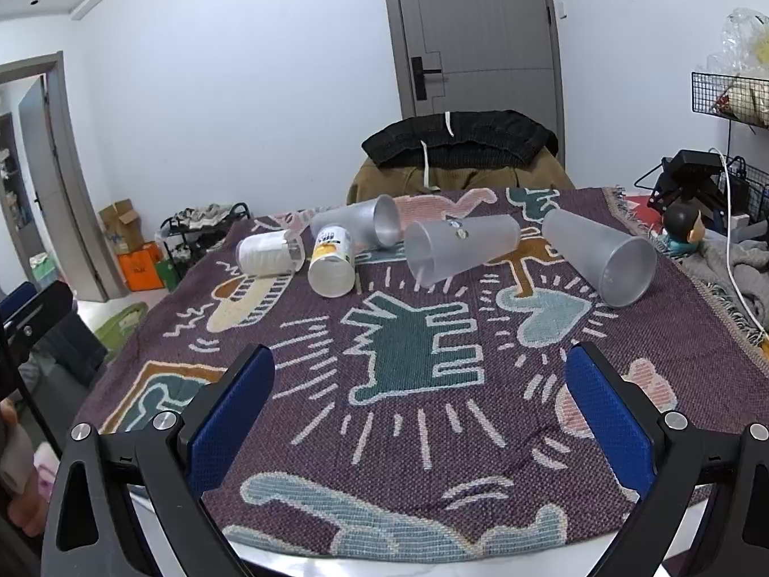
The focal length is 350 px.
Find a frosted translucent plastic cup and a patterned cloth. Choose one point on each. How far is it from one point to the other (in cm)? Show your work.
Frosted translucent plastic cup: at (373, 222), depth ≈ 53.3 cm
Patterned cloth: at (421, 427), depth ≈ 26.5 cm
Offset in the image plane ≈ 20.0 cm
Depth offset = 53.3 - 26.5 = 26.8 cm
Distance = √(offset in the image plane² + depth offset²) = √(20.0² + 26.8²) = 33.4 cm
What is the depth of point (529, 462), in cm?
21.8
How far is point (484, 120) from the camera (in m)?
0.833
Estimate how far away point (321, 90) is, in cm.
170.2
